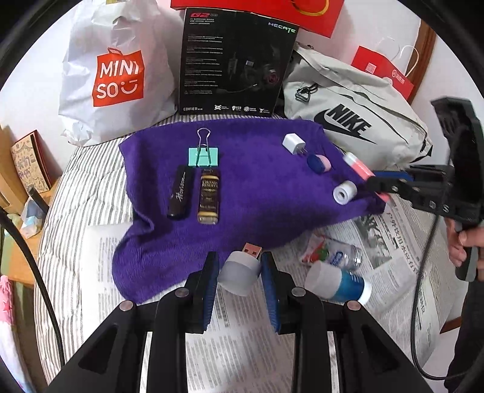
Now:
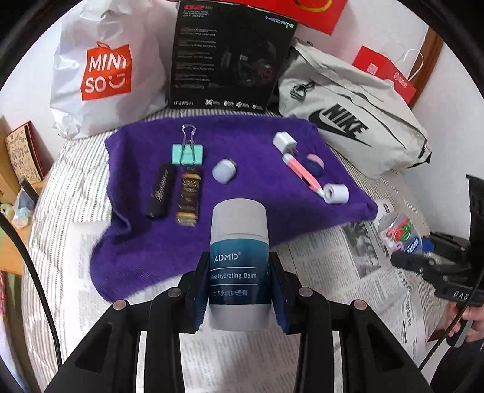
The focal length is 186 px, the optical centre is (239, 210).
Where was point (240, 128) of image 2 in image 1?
[251, 131]
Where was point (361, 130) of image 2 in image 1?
[364, 128]
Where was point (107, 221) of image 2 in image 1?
[127, 223]
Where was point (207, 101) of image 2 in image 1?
[216, 107]
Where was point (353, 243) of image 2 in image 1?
[365, 236]
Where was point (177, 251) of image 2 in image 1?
[203, 247]
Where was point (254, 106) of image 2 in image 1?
[261, 110]
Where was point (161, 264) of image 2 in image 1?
[187, 260]
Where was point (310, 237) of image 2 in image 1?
[325, 231]
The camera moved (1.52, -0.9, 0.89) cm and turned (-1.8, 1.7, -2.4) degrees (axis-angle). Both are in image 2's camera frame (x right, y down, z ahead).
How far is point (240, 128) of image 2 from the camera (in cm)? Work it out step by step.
Same point in image 1: (251, 131)
Lens distortion: too large to triangulate
Depth by eye ~ 28.9 cm
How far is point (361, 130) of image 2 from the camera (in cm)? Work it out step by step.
Same point in image 1: (364, 128)
Lens distortion: too large to triangulate
Depth by eye ~ 28.5 cm
